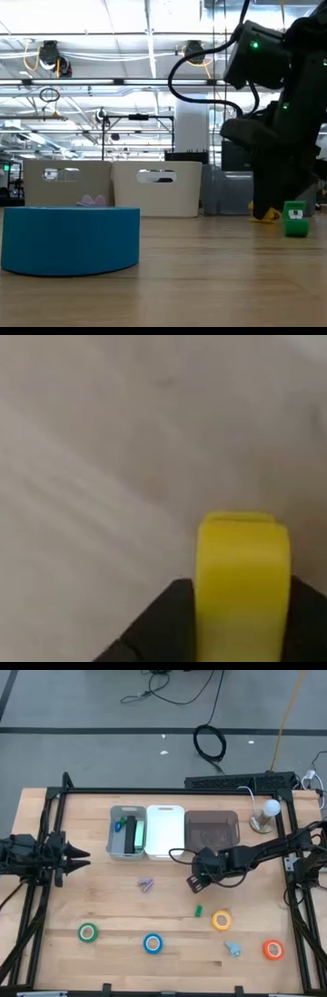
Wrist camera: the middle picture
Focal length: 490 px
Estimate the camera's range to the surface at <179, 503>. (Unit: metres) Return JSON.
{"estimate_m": 0.116}
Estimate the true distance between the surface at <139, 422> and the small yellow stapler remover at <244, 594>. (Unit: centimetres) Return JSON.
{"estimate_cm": 5.2}
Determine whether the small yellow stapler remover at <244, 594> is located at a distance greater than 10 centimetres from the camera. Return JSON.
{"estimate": false}
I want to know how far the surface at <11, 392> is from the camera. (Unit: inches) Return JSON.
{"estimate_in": 5.0}
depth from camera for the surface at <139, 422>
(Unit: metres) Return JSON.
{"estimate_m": 0.118}
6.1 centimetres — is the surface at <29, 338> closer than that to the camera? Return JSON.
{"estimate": false}
